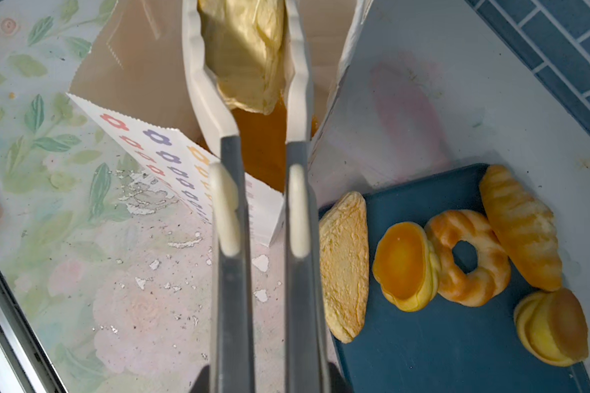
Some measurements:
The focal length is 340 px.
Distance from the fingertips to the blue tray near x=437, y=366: 38.3cm.
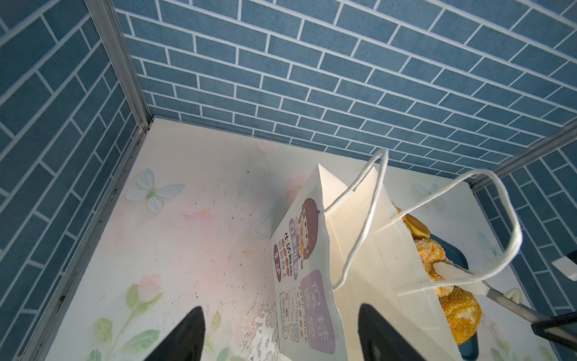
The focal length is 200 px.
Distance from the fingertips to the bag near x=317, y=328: 15.5cm.
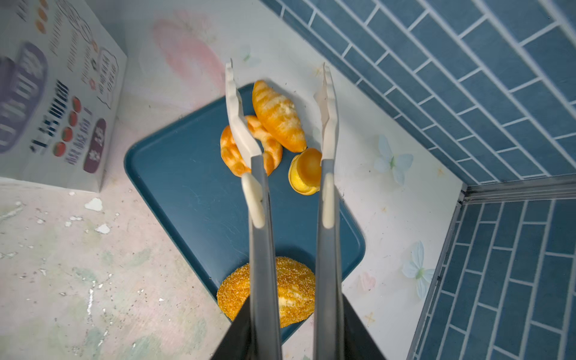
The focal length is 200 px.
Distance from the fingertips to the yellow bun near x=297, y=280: 22.9cm.
